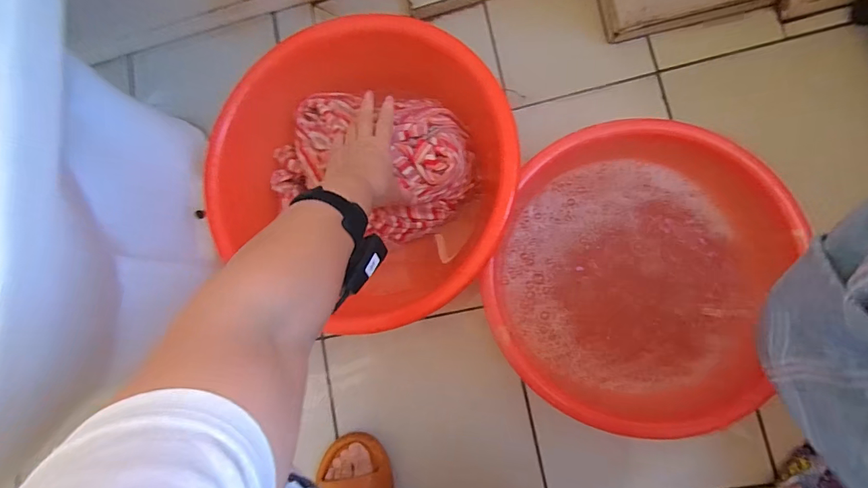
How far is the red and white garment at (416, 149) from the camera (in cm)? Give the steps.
Endpoints: (273, 171), (475, 171)
Physical size ≈ 29.9 cm
Size in pixels = 475 − 273 = 202 px
Focal length ≈ 420 px
Depth = focal length × physical size / size in pixels = 420 × 29.9 / 202 = 62.2 cm
